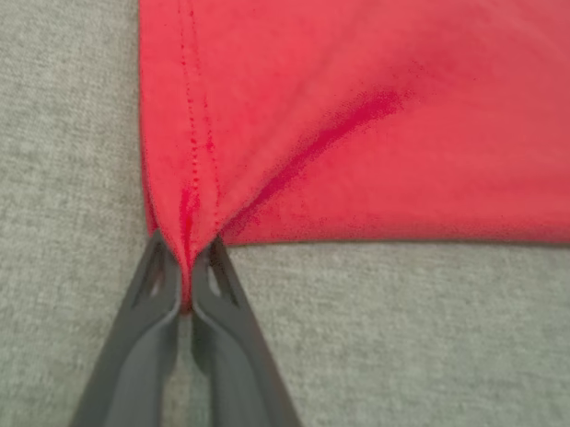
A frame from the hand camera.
Between the surface at column 528, row 163 and the surface at column 184, row 49, the nearer to the camera turns out to be the surface at column 184, row 49.
The surface at column 1, row 271 appears at a camera distance of 7.9cm.
Seen from the camera, the surface at column 544, row 374 lies at a depth of 12.4cm.
The vector from the surface at column 502, row 178 to the surface at column 544, row 374 has a length of 5.8cm.
The photo places the surface at column 151, row 287 at a depth of 8.2cm.
